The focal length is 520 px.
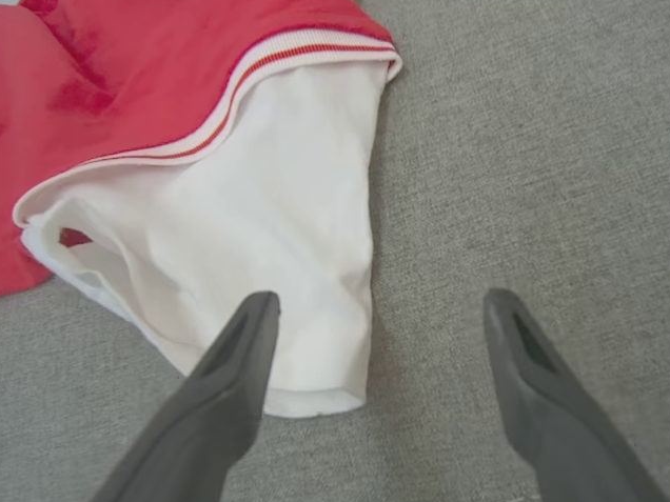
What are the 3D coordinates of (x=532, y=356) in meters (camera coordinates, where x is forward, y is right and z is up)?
(0.086, 0.034, -0.018)

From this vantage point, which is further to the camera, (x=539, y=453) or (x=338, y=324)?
(x=338, y=324)

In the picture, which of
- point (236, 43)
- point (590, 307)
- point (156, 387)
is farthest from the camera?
point (236, 43)

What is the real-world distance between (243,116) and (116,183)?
0.049 metres

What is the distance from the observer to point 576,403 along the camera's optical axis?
0.073 m

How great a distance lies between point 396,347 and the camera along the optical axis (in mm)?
138

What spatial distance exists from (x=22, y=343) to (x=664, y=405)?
0.681 feet

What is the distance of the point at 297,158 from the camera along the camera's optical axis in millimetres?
165

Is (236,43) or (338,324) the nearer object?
(338,324)

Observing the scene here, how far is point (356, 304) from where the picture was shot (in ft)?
0.449

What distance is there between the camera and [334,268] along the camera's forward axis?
0.471 feet

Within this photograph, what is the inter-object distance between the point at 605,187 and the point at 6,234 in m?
0.227

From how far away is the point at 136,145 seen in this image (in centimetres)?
20.8

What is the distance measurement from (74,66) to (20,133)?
0.040 meters

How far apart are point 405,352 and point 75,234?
11.5cm

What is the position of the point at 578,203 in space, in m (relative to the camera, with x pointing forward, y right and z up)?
(0.133, 0.065, 0.013)

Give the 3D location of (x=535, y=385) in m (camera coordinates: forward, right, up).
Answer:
(0.077, 0.031, -0.021)

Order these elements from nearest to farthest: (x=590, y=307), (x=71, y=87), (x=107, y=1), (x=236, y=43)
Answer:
1. (x=590, y=307)
2. (x=236, y=43)
3. (x=71, y=87)
4. (x=107, y=1)

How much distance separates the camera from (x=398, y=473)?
123mm

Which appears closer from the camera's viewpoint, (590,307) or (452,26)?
(590,307)

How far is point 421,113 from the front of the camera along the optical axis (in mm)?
172

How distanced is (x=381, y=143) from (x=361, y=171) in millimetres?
20

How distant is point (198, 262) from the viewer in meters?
0.158
